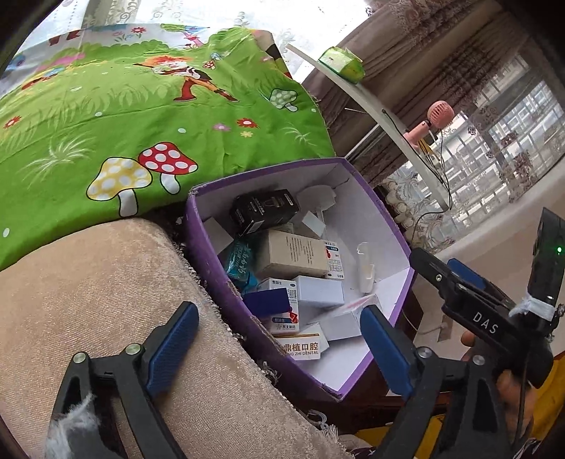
If the white box at (x=316, y=292) stays put, which way does the beige plush cover at (x=95, y=290) go to reach it, right or left?

right

Which way, up or down in the image, would the purple box at (x=357, y=219) have to slide to end up at the white box at (x=316, y=292)?

down

To reach the beige plush cover at (x=95, y=290), which way would the purple box at (x=357, y=219) need to slide across the image, right or left?

left

Is the width of the white box at (x=316, y=292) under 3 centimeters? (Y/N)

N.

So to get the beige plush cover at (x=95, y=290) to the white box at (x=316, y=292), are we moving it closer to the camera or farther from the camera?

farther

